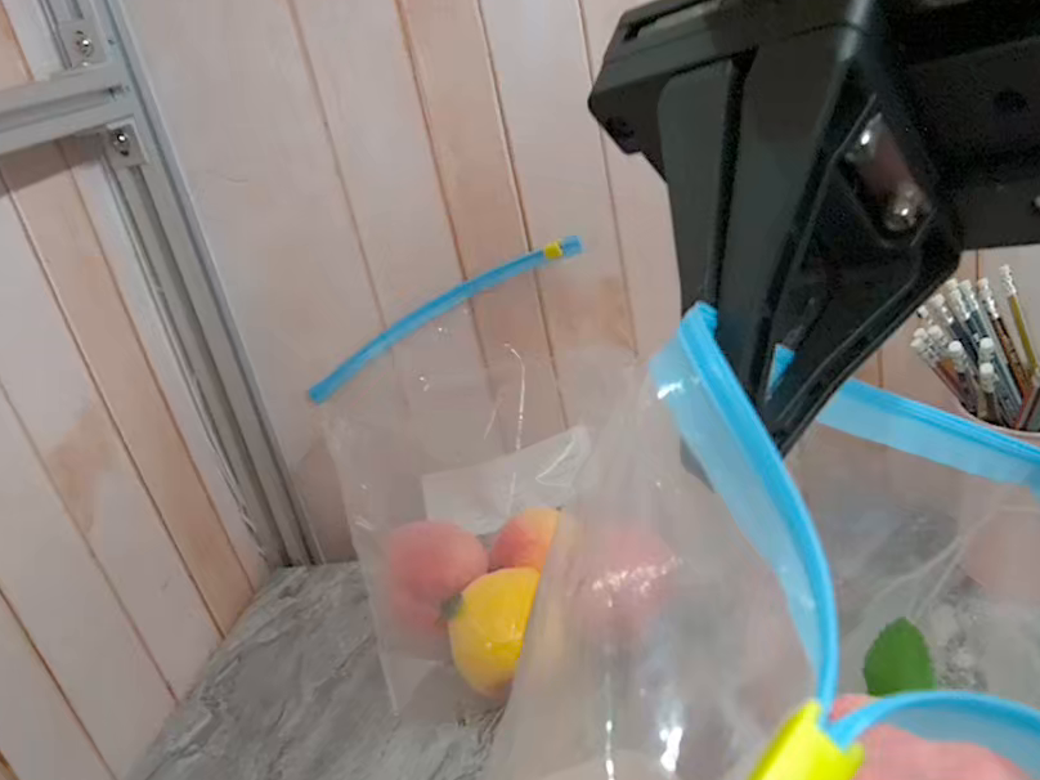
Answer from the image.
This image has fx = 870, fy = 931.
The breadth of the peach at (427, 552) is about 62 mm.
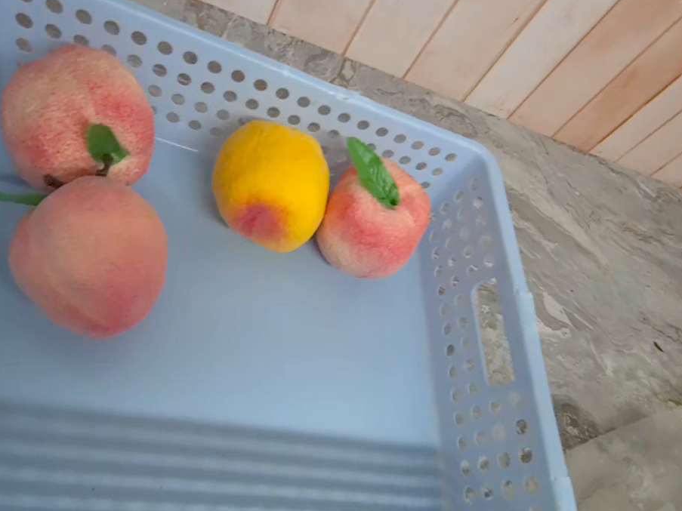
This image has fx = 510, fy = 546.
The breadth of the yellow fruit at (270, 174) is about 70 mm.
